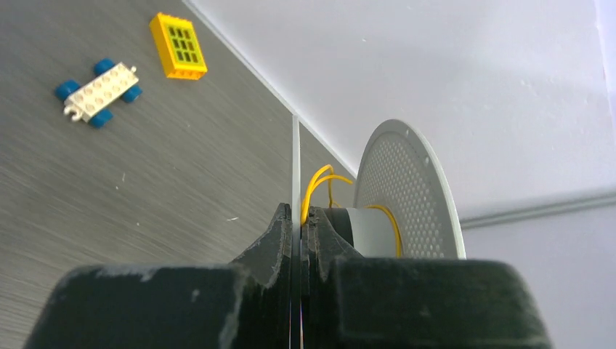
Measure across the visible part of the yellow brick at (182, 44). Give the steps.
Real span ≈ 6.9 cm
Endpoints: (158, 52), (196, 40)
Span in pixels = sqrt((196 - 158)^2 + (52 - 40)^2) = 40 px
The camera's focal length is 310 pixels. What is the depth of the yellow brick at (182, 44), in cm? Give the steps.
Depth = focal length * real span / span in pixels = 310 * 6.9 / 40 = 53.5 cm
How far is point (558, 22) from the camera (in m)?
0.540
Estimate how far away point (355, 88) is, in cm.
71.8
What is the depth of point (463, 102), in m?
0.694
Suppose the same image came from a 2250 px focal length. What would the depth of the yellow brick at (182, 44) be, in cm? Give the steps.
Depth = focal length * real span / span in pixels = 2250 * 6.9 / 40 = 388.1 cm
